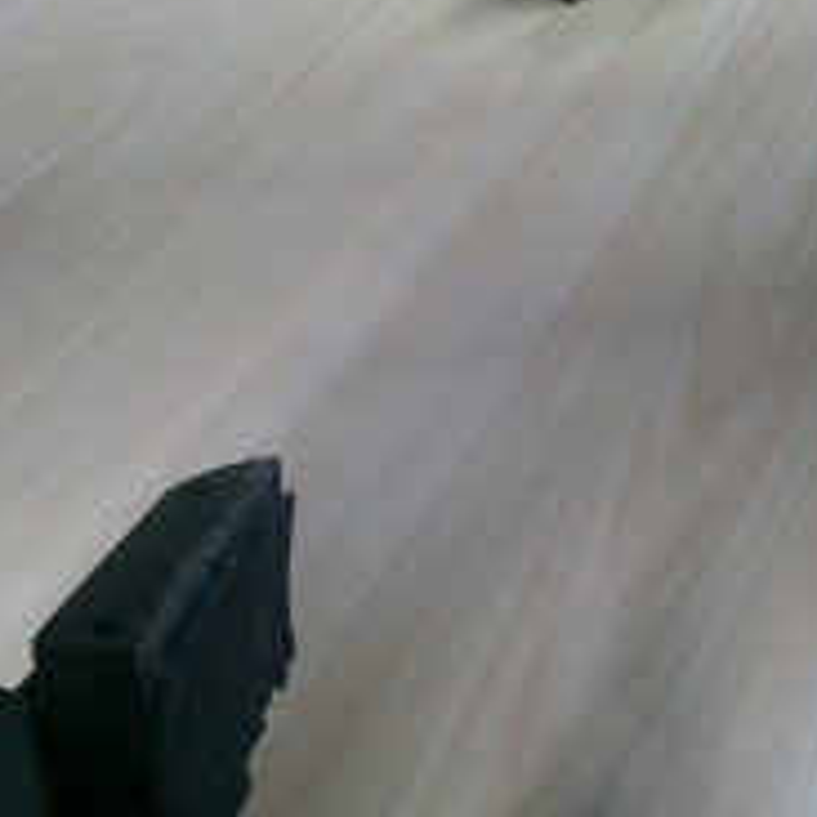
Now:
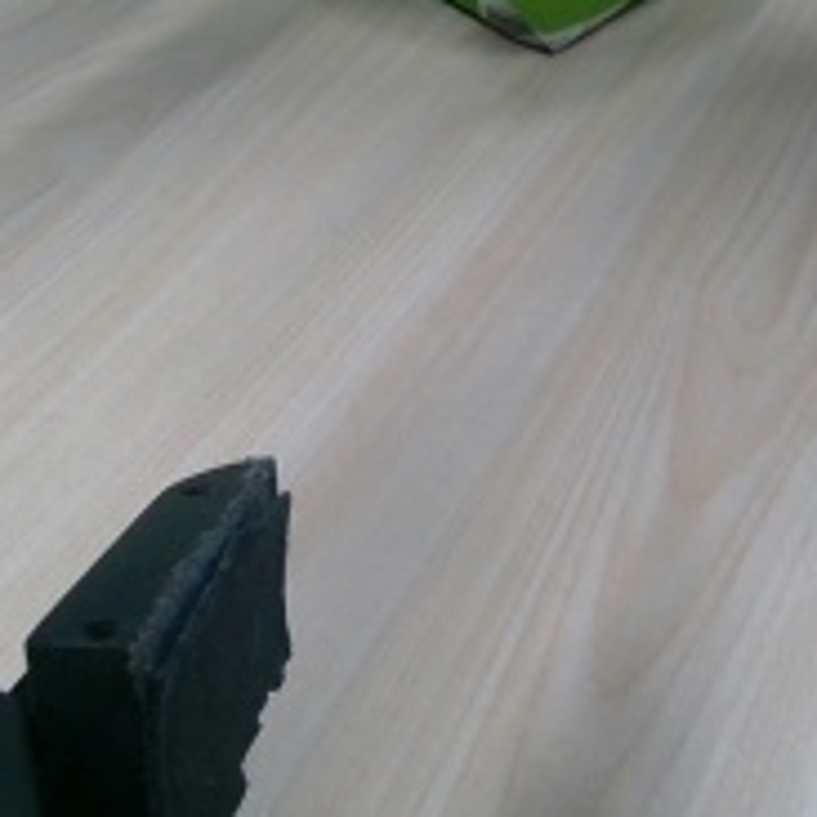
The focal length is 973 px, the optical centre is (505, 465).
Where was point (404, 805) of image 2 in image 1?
[429, 696]
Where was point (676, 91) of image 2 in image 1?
[696, 36]
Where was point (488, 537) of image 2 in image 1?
[510, 453]
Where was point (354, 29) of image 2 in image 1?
out of view
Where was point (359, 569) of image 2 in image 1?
[386, 481]
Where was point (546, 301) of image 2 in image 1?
[567, 234]
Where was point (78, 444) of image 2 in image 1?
[115, 363]
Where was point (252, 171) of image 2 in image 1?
[280, 111]
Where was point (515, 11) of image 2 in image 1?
out of view
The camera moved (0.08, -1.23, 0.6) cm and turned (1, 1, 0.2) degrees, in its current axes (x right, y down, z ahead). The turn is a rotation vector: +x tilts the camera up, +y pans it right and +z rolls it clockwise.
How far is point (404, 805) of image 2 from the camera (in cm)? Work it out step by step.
Match in image 1: (429, 696)
Lens distortion: small
With the camera's turn undone = (429, 696) rotated by (-1, -1, -0.2) degrees = (412, 715)
Shift in y = 715 − 805 = -90 px
Pixels from centre = 715 − 465 = 250 px
Depth = (focal length × move down − pixels from centre × move ahead) ÷ shift = (973 × (-1.23) − 250 × 0.6) ÷ (-90) = (-1196.79 − 150) ÷ (-90) = -1346.79 ÷ (-90) = 15.0 cm
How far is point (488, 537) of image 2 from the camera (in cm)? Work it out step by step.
Match in image 1: (510, 453)
Lens distortion: small
With the camera's turn undone = (510, 453) rotated by (-1, -1, -0.2) degrees = (493, 470)
Shift in y = 470 − 537 = -67 px
Pixels from centre = 470 − 465 = 5 px
Depth = (focal length × move down − pixels from centre × move ahead) ÷ shift = (973 × (-1.23) − 5 × 0.6) ÷ (-67) = (-1196.79 − 3) ÷ (-67) = -1199.79 ÷ (-67) = 17.9 cm
